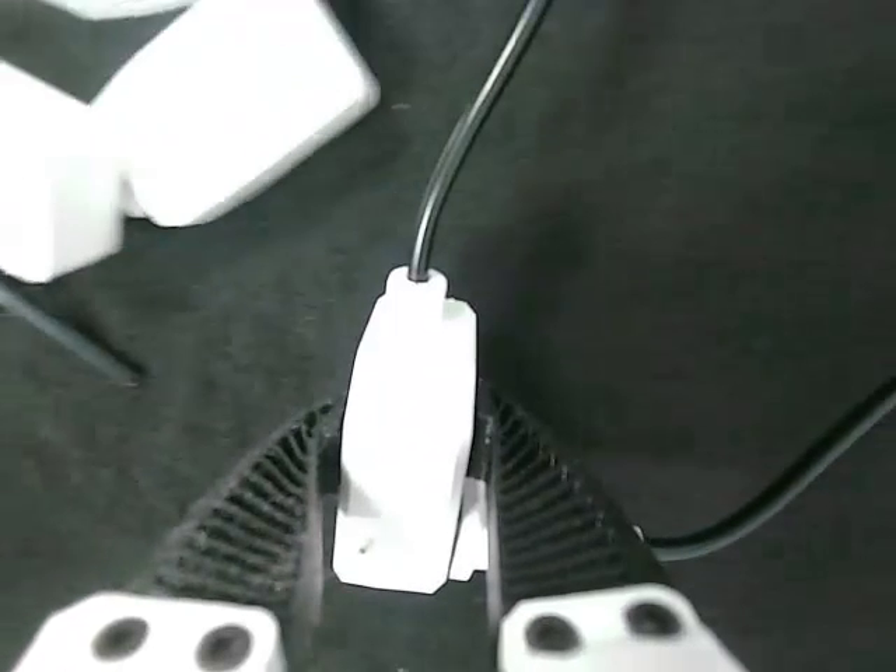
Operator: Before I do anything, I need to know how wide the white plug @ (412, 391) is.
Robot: 0.022 metres
